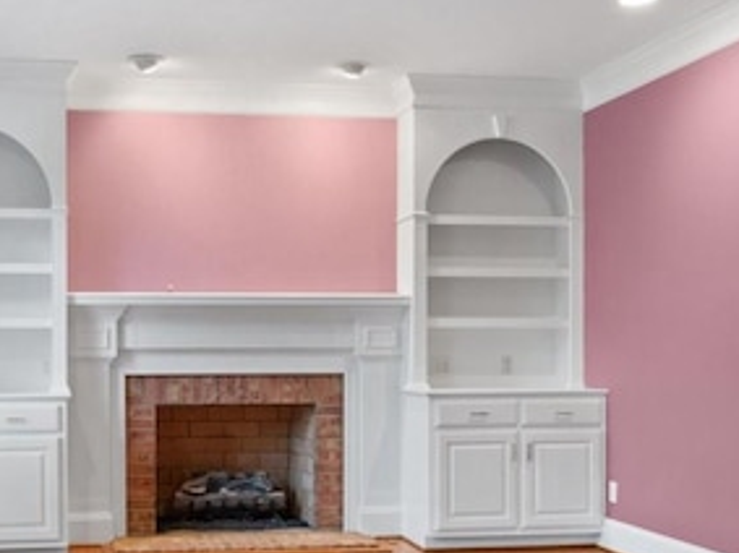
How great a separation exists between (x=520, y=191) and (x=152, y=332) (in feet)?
8.23

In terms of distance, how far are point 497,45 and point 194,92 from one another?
1.80 metres

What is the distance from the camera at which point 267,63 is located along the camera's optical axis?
5251 mm

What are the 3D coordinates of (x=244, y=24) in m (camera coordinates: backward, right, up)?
(-4.60, -0.64, 1.24)

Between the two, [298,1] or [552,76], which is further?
[552,76]

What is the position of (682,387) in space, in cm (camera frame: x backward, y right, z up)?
(-498, 159, -59)

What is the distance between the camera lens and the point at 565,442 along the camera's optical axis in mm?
5533

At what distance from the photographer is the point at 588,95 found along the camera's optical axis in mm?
5946

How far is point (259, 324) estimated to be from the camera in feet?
18.0

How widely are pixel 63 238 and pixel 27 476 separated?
1.35 meters

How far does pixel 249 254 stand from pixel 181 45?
4.63ft

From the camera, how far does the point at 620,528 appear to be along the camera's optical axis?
541 cm

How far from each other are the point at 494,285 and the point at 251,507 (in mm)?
2136

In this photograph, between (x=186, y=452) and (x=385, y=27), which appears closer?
(x=385, y=27)

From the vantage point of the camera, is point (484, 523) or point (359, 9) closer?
point (359, 9)

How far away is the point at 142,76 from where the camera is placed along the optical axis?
5.36m

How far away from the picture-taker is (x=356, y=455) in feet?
18.6

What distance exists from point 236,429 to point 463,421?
1.53 metres

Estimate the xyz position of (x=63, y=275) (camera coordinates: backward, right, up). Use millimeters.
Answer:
(-4984, -1741, 12)

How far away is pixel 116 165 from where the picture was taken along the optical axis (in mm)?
5528

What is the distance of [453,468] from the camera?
17.6 feet
